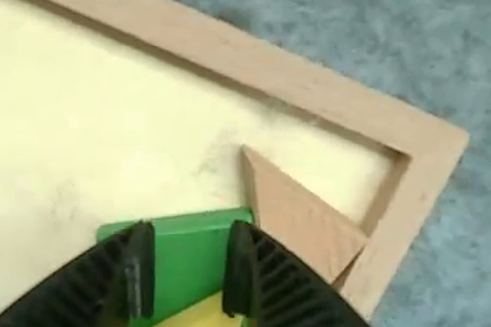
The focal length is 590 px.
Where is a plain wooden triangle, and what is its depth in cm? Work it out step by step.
Position in the image: (312, 228)
Endpoints: (242, 173), (351, 261)
Size in the image = √((351 - 242)² + (261 - 173)²) = 140 px
True size ≈ 3.1 cm
Distance = focal length × true size / size in the image = 590 × 3.1 / 140 = 13.1 cm
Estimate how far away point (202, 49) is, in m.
0.123
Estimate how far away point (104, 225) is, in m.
0.139
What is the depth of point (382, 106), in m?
0.125
